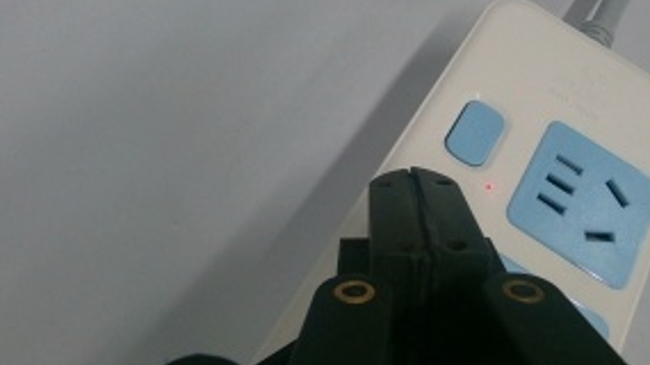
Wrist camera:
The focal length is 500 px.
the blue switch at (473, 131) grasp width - 1 centimeter
